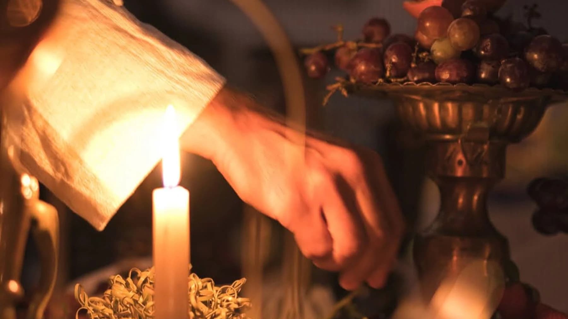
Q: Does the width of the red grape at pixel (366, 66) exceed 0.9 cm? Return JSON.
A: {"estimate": true}
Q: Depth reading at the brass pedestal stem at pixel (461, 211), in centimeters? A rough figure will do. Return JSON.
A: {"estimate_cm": 64}
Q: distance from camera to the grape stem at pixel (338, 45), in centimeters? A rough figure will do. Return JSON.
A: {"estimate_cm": 67}
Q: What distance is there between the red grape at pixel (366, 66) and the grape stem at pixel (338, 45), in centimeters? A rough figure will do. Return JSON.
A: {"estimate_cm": 5}
